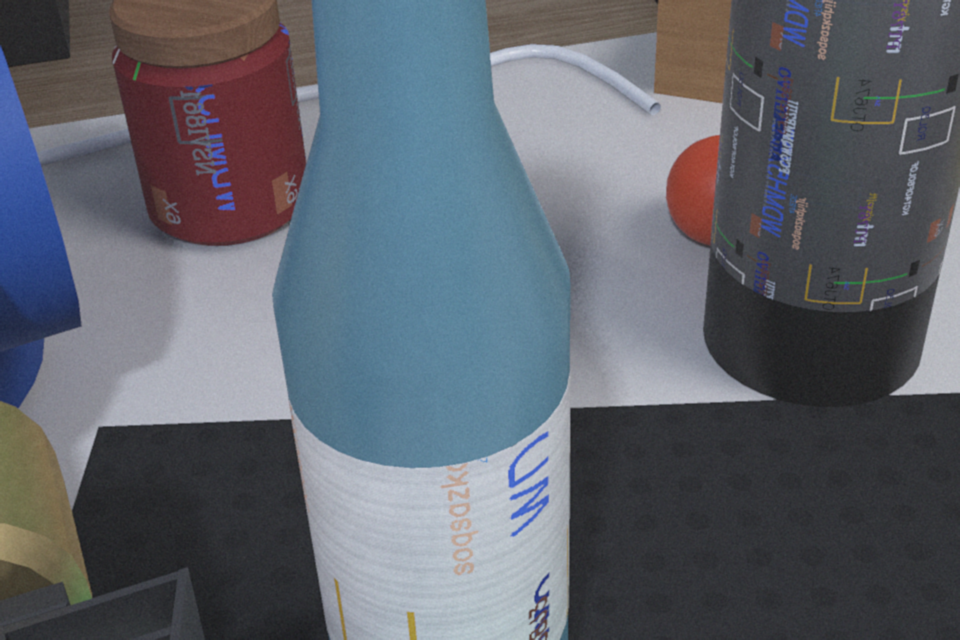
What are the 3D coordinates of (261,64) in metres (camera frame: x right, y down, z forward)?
(-0.081, -0.095, 0.480)

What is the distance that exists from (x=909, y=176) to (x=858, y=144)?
0.021 m

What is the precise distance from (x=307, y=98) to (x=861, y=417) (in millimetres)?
309

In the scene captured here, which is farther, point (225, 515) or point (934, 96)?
point (225, 515)

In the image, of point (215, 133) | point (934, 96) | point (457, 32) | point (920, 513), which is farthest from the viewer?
point (215, 133)

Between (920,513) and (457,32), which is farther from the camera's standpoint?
(920,513)

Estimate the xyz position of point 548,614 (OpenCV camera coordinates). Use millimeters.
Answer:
(16, 68, 298)

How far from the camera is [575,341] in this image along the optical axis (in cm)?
46.4

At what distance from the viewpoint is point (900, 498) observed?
15.65 inches

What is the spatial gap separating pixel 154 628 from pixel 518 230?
0.100 metres

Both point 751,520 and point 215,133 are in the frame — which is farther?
point 215,133

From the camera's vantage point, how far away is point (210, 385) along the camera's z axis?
0.453 m

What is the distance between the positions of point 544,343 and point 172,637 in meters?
0.086

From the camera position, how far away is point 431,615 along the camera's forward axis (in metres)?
0.279

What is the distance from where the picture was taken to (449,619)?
280 millimetres

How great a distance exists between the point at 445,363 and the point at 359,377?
1.6 cm

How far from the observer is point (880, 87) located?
0.359 meters

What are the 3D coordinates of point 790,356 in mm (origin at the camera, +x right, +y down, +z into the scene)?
(101, 12, 423)

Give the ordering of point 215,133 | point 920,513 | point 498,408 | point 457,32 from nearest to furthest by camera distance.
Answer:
point 457,32
point 498,408
point 920,513
point 215,133

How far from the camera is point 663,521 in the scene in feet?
1.292

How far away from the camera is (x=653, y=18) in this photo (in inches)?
82.99

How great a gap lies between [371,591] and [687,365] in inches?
7.95

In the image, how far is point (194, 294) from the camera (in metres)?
0.495
